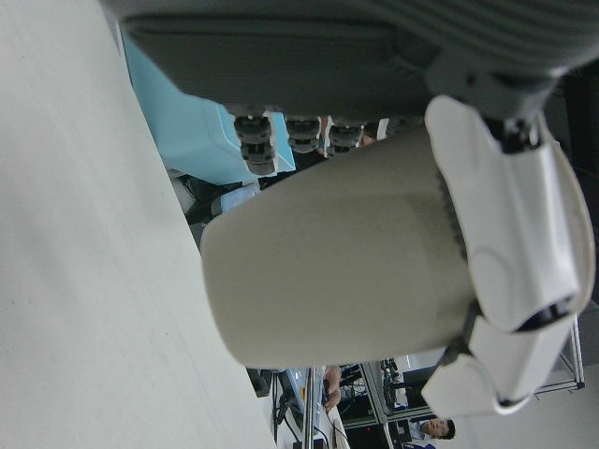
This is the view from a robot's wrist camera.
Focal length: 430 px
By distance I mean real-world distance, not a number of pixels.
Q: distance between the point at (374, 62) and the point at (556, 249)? 46 mm
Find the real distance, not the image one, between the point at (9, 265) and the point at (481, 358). 291 mm
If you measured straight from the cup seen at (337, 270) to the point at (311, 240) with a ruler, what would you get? 11 mm
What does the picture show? A robotic hand holds a beige cup-like object beside a white surface, with a light blue object and a cluttered room behind.
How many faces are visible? Just one
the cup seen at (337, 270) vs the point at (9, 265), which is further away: the point at (9, 265)
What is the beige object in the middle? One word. Cup
